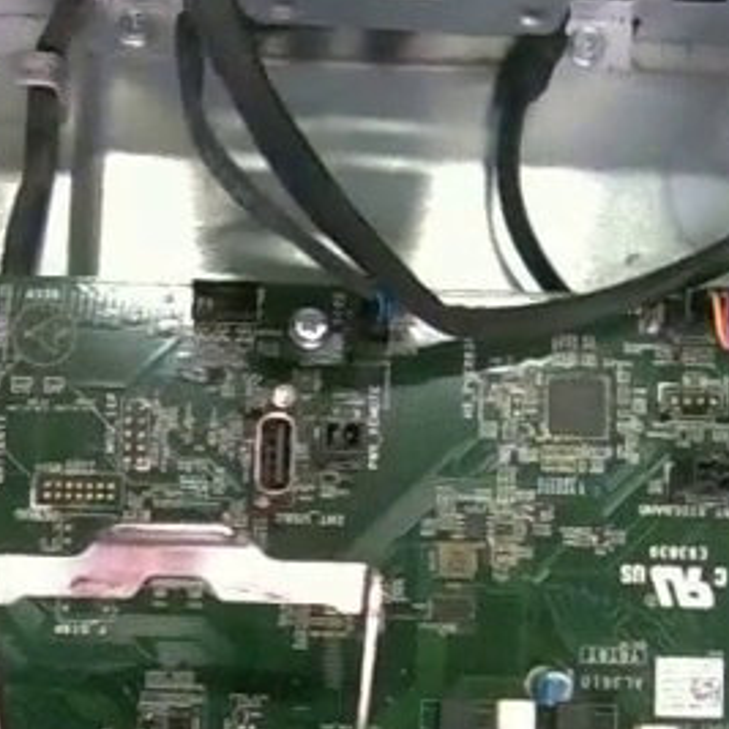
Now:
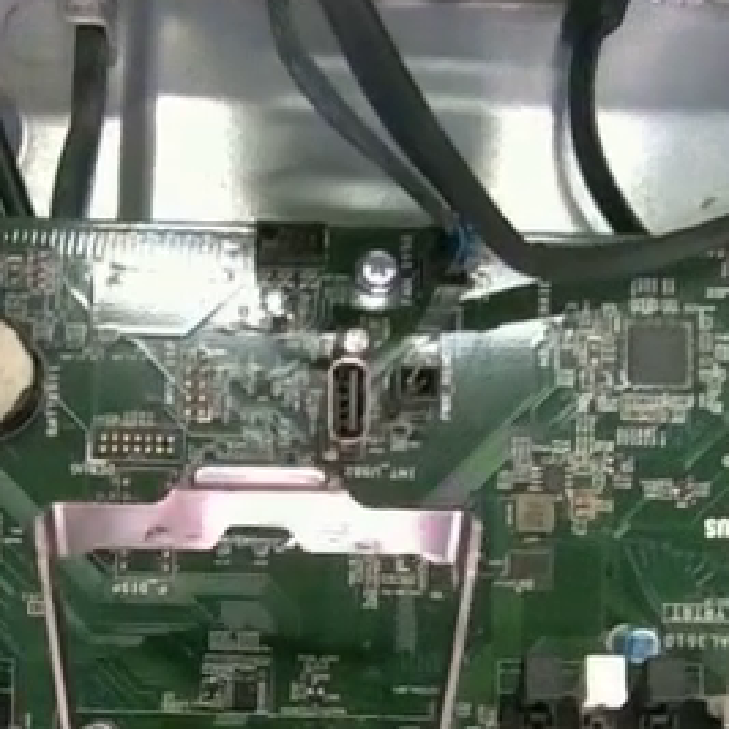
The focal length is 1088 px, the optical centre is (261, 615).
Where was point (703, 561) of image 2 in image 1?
[619, 605]
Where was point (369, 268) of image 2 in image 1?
[301, 325]
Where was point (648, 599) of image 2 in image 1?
[565, 642]
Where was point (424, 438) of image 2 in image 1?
[352, 486]
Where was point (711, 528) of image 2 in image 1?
[626, 574]
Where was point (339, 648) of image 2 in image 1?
[270, 687]
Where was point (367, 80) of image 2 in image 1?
[278, 165]
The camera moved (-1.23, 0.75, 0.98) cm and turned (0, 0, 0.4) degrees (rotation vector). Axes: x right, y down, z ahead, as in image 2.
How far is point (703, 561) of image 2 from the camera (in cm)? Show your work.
Same point in image 1: (619, 605)
Lens distortion: small
With the camera's turn undone = (619, 605) rotated by (0, 0, -0.4) degrees = (619, 603)
Shift in x = 619 - 703 = -84 px
Pixels from centre = 619 - 261 = 358 px
Depth = (focal length × move right - pixels from centre × move ahead) / shift = (1088 × (-1.23) - 358 × 0.98) / (-84) = (-1338.24 - 350.84) / (-84) = -1689.08 / (-84) = 20.1 cm
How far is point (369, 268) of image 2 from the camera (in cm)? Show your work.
Same point in image 1: (301, 325)
Lens distortion: small
With the camera's turn undone = (301, 325) rotated by (0, 0, -0.4) degrees = (299, 325)
Shift in x = 299 - 369 = -70 px
Pixels from centre = 299 - 261 = 38 px
Depth = (focal length × move right - pixels from centre × move ahead) / shift = (1088 × (-1.23) - 38 × 0.98) / (-70) = (-1338.24 - 37.24) / (-70) = -1375.48 / (-70) = 19.6 cm
